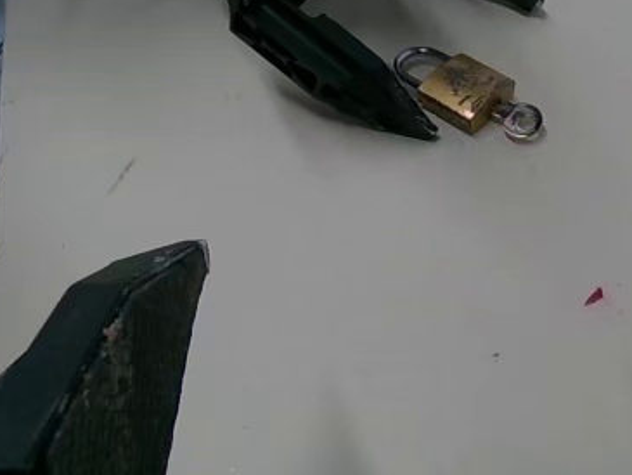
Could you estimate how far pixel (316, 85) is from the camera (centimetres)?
Around 22.2 centimetres.
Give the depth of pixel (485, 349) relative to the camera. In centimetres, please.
17.7 centimetres or so.
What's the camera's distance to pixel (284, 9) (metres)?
Its depth is about 0.212 metres.
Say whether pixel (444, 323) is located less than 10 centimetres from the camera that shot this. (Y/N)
N
